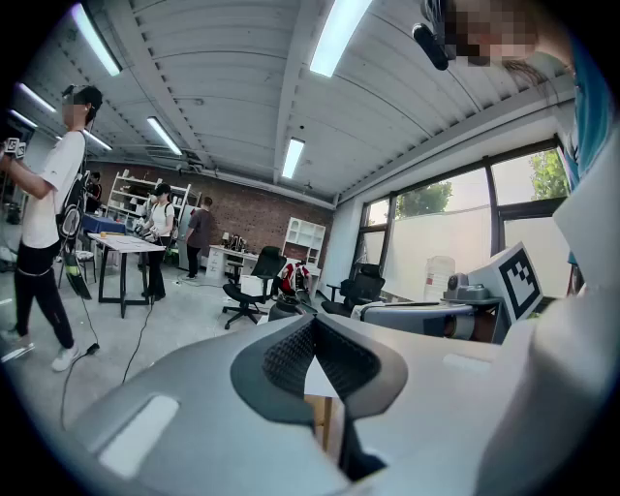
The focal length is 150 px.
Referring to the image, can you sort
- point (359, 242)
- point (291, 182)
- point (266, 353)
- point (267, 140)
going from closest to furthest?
point (266, 353), point (267, 140), point (359, 242), point (291, 182)

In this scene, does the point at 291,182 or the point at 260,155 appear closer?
the point at 260,155

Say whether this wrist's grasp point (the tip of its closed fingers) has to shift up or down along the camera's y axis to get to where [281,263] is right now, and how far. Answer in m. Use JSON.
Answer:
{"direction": "down", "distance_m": 0.216}

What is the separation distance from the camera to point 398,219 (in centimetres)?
234.1

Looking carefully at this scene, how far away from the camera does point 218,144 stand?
2375 mm

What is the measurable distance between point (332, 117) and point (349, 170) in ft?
4.16

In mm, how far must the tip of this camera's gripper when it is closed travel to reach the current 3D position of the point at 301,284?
2600

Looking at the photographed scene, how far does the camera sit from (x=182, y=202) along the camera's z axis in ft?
8.74

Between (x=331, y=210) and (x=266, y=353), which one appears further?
(x=331, y=210)

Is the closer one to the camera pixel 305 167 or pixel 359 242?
pixel 305 167

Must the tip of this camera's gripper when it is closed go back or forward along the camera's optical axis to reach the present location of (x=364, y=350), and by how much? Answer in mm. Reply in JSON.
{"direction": "back", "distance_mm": 47}

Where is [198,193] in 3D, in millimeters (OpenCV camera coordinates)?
(-2987, -1354, 3146)

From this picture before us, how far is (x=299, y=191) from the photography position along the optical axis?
400.1cm

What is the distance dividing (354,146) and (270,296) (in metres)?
2.52

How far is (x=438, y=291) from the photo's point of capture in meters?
1.00

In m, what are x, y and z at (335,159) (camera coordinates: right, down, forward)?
(0.424, -1.550, 2.410)

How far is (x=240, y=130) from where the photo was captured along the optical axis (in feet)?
6.41

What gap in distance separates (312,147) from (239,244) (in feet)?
8.39

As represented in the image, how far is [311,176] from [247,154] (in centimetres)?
150.5

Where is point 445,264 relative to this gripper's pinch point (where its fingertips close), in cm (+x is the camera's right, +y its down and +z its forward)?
(114.7, 12.2, 89.8)

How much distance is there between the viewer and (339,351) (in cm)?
7.7

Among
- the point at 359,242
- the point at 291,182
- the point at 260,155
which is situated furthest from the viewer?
the point at 291,182

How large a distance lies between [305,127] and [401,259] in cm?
250.5

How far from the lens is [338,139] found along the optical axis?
74.95 inches

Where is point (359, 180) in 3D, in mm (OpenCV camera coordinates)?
(1033, -1394, 2941)

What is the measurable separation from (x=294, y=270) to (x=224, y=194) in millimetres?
2790

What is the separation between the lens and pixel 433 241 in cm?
167.0
